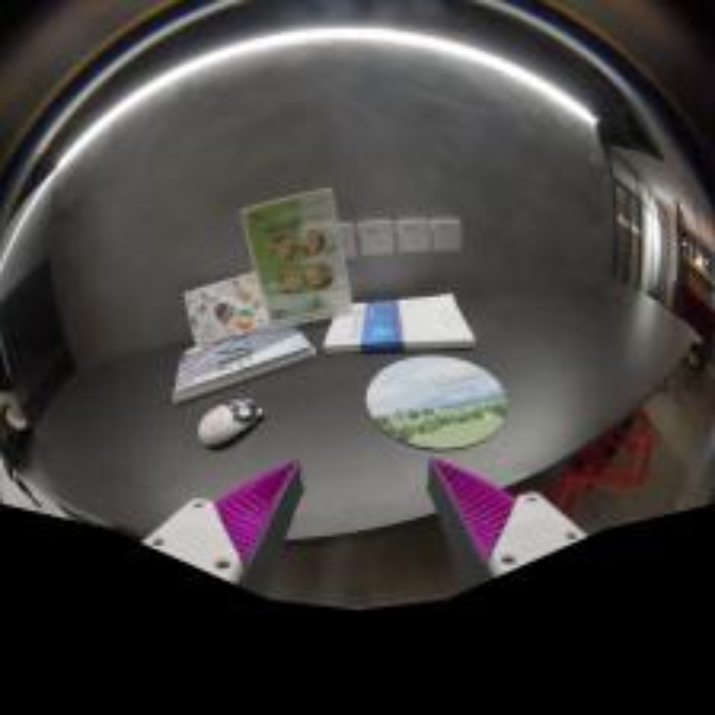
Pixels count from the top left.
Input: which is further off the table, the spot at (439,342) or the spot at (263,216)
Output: spot at (263,216)
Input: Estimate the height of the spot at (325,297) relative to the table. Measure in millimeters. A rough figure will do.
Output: 70
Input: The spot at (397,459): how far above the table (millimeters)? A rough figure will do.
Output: 0
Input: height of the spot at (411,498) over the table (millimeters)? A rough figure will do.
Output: 0
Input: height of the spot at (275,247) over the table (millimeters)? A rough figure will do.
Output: 212
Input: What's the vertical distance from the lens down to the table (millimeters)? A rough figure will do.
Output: 265
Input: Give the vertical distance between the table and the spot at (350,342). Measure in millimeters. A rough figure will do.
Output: 22
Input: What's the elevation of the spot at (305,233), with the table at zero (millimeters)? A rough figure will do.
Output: 232
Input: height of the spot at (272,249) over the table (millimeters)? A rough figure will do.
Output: 207
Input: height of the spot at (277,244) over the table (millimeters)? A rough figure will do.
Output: 218
